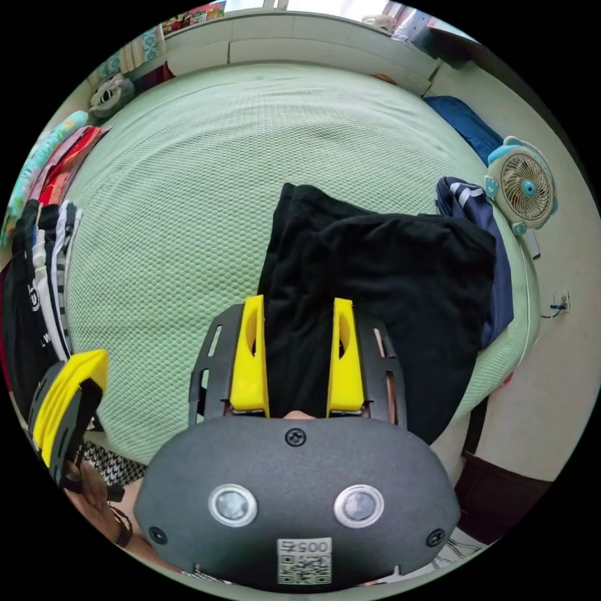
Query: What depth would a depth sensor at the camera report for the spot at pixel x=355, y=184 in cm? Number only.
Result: 20
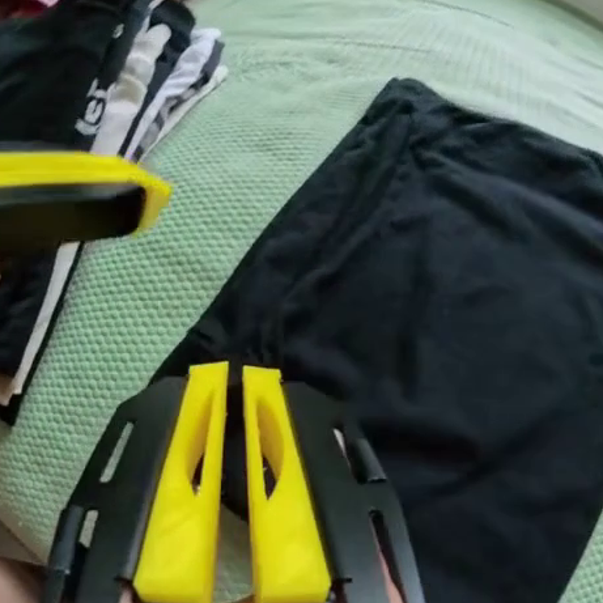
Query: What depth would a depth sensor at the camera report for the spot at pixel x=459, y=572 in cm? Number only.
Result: 15
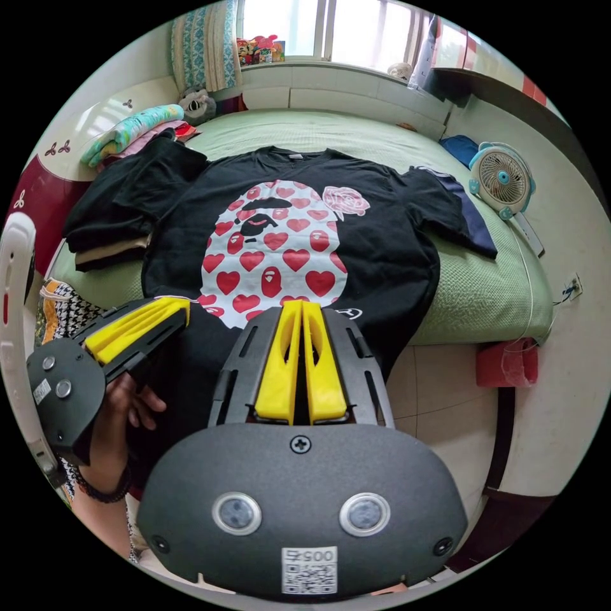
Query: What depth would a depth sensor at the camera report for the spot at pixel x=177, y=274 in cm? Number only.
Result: 26
